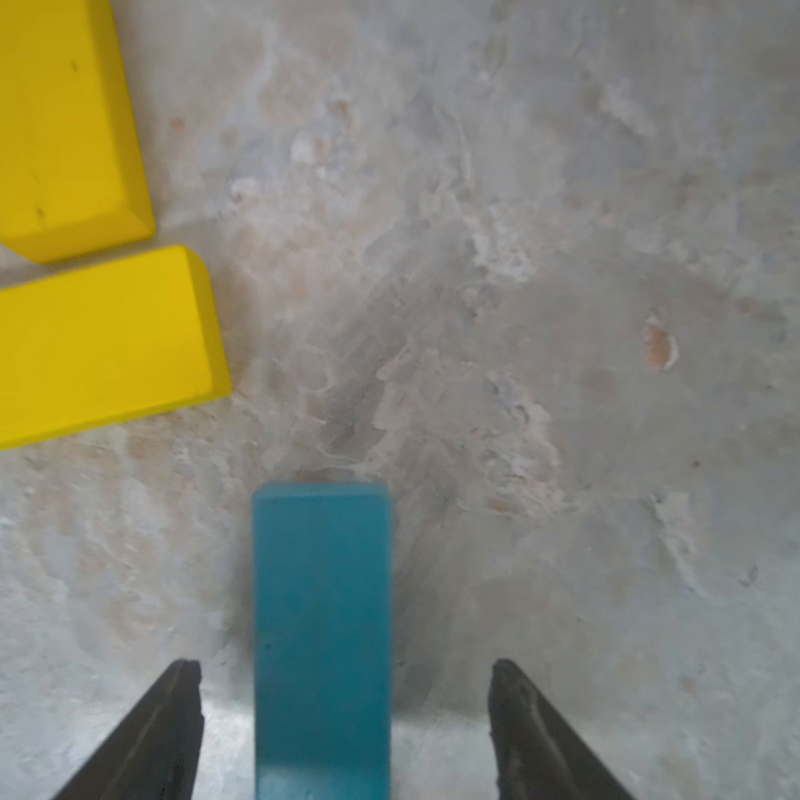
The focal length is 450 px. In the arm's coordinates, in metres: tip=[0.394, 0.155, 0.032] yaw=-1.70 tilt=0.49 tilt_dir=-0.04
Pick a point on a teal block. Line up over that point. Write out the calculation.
Teal block: at (321, 623)
Spot straight below the gripper: (342, 680)
Gap right in the image ≈ -0.005 m
Gap up in the image ≈ 0.012 m
Image right, in the arm's axes = (cos(yaw), sin(yaw)) = (cos(-1.70), sin(-1.70)) = (-0.129, -0.992)
Image up, in the arm's axes = (-sin(yaw), cos(yaw)) = (0.992, -0.129)
Move = gap right · image right + gap up · image up = -0.005 · (-0.129, -0.992) + 0.012 · (0.992, -0.129) = (0.013, 0.003) m
Goal = tip + move = (0.394, 0.155) + (0.013, 0.003) = (0.407, 0.158) m
Length of the move = √(0.013² + 0.003²) = 0.013 m
Lined up before moving (within 0.02 m)? 0.013 < 0.02, so yes
